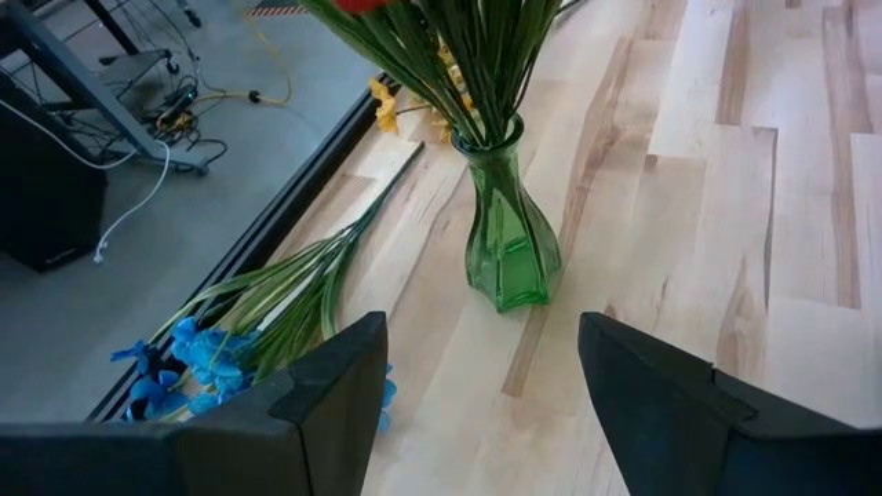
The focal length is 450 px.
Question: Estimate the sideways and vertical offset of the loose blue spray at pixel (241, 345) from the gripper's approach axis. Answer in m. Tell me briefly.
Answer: Go 0.15 meters to the left and 0.10 meters down.

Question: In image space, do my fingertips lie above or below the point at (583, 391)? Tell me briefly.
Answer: The fingertips appear above the point at (583, 391) in the image.

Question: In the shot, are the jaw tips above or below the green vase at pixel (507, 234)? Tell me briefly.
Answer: The jaw tips appear below the green vase at pixel (507, 234) in the shot.

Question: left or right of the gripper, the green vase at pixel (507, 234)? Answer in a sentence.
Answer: The green vase at pixel (507, 234) lies to the gripper's right.

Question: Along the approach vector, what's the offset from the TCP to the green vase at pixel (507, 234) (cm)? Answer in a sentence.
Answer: Along the tool axis, the green vase at pixel (507, 234) sits beyond the tool tip by 16 centimeters.

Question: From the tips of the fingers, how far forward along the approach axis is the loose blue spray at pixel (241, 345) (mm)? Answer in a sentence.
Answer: For the fingertips to be even with the loose blue spray at pixel (241, 345), the arm must advance 159 millimeters.

